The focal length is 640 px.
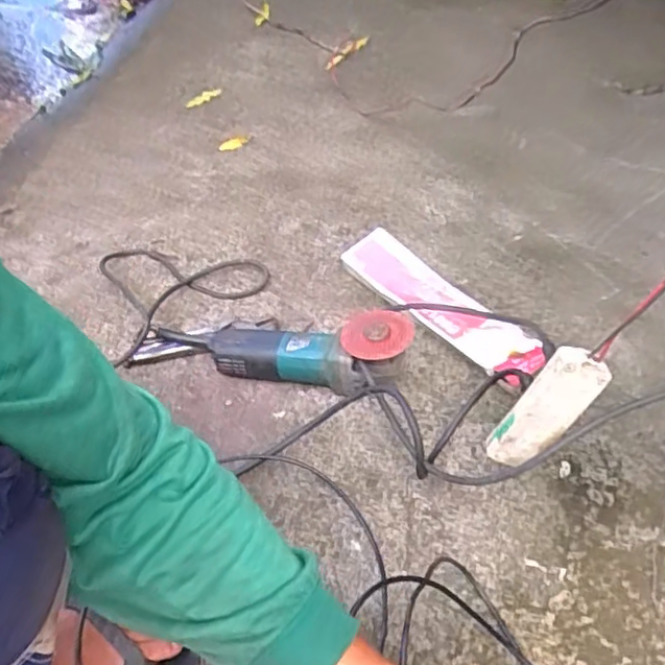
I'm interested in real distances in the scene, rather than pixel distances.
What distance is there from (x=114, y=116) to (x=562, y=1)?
3.830ft

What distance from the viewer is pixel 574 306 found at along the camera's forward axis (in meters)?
0.897

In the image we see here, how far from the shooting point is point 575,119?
1237 millimetres

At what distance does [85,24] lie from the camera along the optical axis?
203.7 centimetres

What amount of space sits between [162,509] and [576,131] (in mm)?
1095

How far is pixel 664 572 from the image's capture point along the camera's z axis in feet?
2.040

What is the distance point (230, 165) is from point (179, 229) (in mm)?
226

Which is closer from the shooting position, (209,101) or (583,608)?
(583,608)

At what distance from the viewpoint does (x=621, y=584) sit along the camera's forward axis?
24.25 inches

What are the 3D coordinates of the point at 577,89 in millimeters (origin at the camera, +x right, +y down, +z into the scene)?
(489, -487, 1329)

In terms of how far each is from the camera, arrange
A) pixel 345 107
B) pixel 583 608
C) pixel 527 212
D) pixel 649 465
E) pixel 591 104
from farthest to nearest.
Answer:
pixel 345 107 > pixel 591 104 > pixel 527 212 > pixel 649 465 > pixel 583 608

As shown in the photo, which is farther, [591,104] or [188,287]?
[591,104]

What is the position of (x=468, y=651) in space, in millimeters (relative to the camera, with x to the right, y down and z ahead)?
(122, 290, 581)

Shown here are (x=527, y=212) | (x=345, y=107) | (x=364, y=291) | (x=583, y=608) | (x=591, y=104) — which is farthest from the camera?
(x=345, y=107)

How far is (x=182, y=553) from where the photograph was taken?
0.380 meters

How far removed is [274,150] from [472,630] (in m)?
0.987

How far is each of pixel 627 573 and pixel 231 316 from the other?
60.2 cm

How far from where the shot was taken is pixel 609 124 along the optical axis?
1.208 m

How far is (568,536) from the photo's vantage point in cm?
65.4

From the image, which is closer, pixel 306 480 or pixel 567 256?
pixel 306 480

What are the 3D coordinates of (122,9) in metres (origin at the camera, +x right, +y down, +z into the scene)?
(-0.741, -1.134, 2.248)

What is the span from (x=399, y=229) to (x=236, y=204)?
32.1 centimetres

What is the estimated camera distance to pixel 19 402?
0.280 meters
